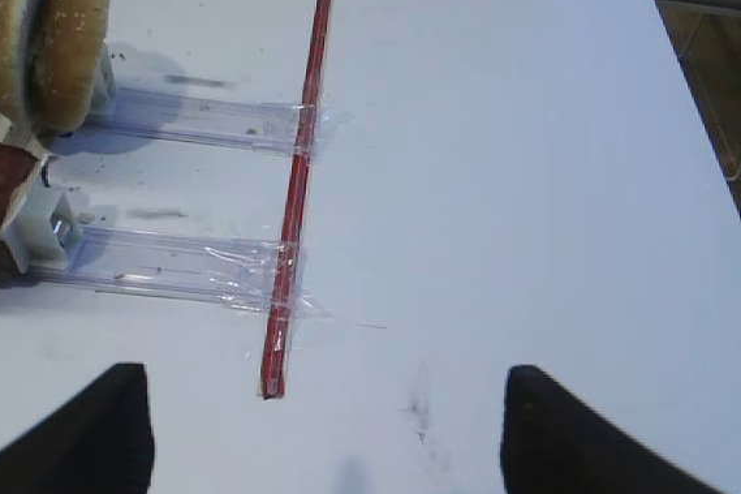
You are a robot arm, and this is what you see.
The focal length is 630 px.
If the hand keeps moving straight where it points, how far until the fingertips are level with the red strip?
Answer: Around 17.3 cm to go.
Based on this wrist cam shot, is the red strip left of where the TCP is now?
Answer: Yep
